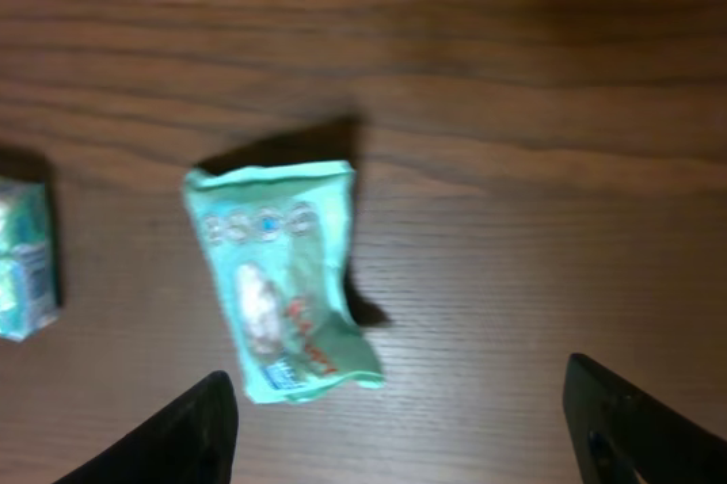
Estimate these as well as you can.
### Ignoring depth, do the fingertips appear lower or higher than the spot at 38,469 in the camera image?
higher

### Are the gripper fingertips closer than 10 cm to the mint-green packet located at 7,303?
no

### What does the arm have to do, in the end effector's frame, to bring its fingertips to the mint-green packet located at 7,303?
left by 18.0 cm, down by 4.0 cm, forward by 10.2 cm

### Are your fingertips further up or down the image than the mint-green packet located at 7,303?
down

